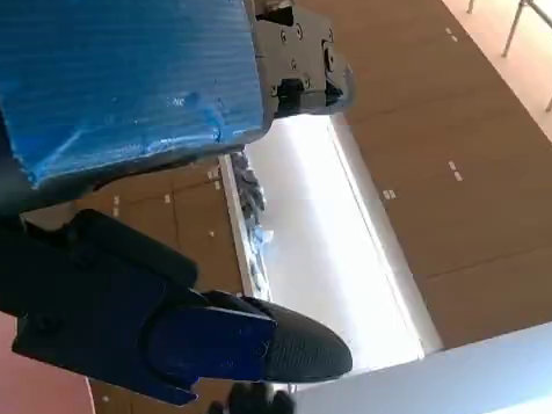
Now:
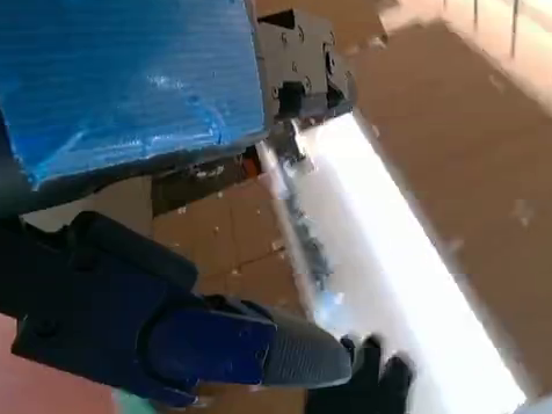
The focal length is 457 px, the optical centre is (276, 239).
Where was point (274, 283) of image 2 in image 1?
[205, 213]
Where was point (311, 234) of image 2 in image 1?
[248, 167]
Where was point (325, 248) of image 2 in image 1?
[260, 183]
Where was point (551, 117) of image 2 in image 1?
[496, 79]
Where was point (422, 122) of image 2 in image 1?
[374, 65]
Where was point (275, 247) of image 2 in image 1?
[209, 176]
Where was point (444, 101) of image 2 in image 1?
[398, 46]
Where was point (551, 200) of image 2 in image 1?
[483, 161]
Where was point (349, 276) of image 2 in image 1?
[282, 214]
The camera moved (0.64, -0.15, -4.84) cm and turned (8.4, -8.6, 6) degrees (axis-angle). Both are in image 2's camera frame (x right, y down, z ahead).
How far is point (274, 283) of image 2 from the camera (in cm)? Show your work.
Match in image 1: (205, 213)
Lens distortion: small
With the camera's turn undone = (205, 213) rotated by (-8.4, 8.6, -6) degrees = (275, 284)
Parallax in x = 275 - 274 = 1 px, too small to triangulate
Depth ≈ 246.2 cm
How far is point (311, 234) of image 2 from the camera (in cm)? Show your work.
Match in image 1: (248, 167)
Lens distortion: small
With the camera's turn undone = (248, 167) rotated by (-8.4, 8.6, -6) degrees = (313, 234)
Parallax in x = 313 - 311 = 2 px, too small to triangulate
Depth ≈ 289.6 cm
